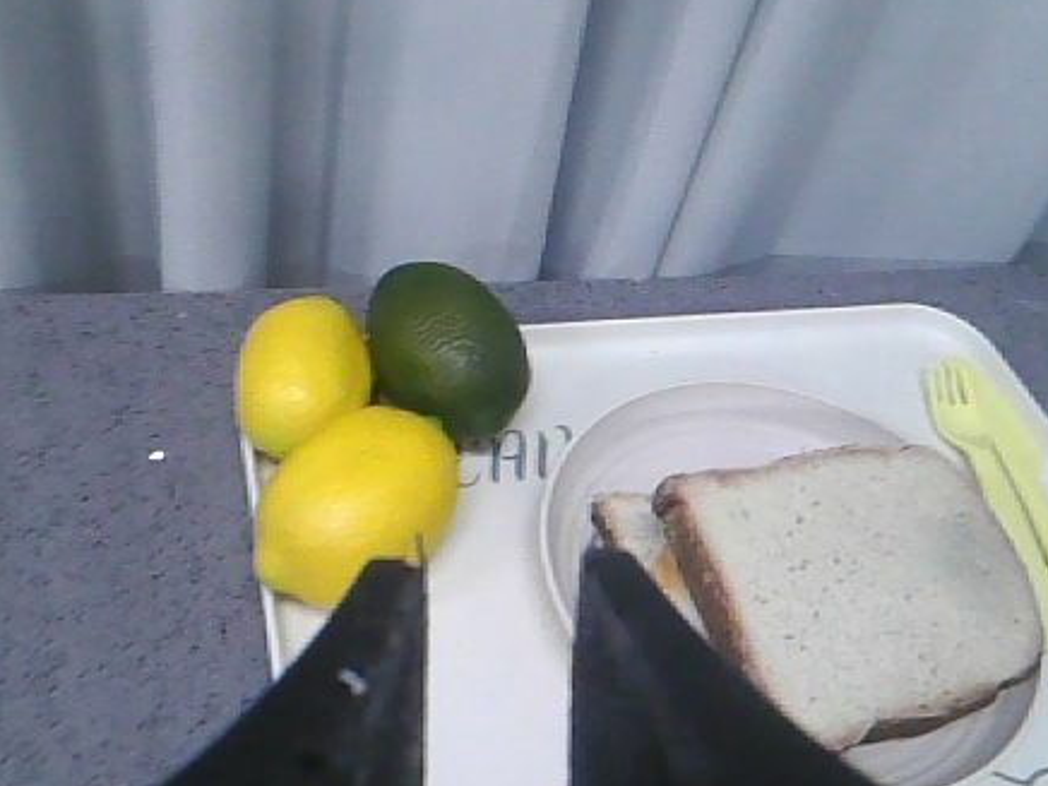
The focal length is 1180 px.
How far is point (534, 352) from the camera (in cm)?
56.1
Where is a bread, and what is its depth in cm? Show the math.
Location: (856, 575)
Edges: (802, 455), (919, 726)
Size in the image = √((919 − 802)² + (726 − 455)²) = 295 px
Actual size ≈ 10.4 cm
Depth = focal length × actual size ÷ size in the image = 1180 × 10.4 ÷ 295 = 41.6 cm
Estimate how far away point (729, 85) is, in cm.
55.4
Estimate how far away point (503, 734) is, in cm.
42.0
